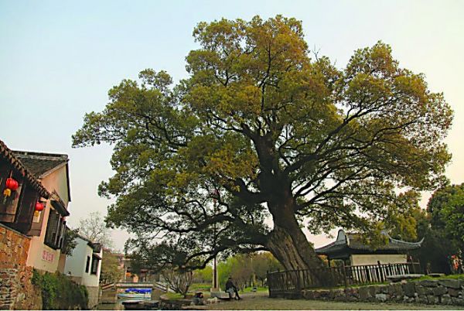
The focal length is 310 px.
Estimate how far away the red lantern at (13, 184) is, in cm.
609.0
